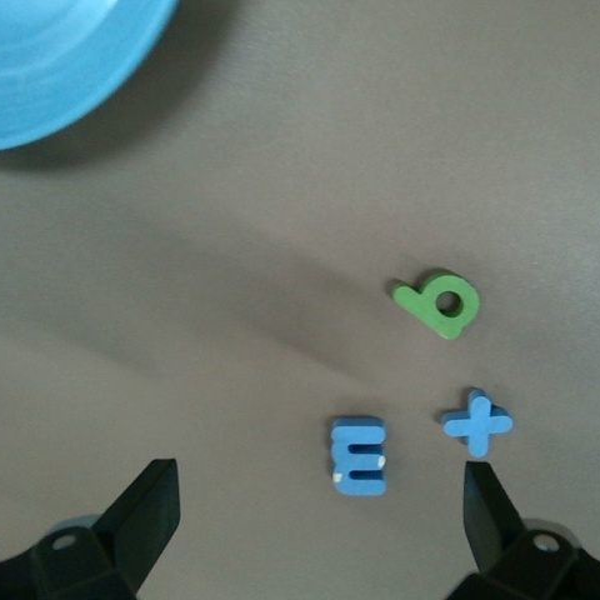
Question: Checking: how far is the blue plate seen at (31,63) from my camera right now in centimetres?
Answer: 17.7

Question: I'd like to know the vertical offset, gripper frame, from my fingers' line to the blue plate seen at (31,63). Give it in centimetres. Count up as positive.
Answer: 15.0

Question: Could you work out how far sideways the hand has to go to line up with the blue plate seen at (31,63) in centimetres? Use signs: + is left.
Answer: 10.7

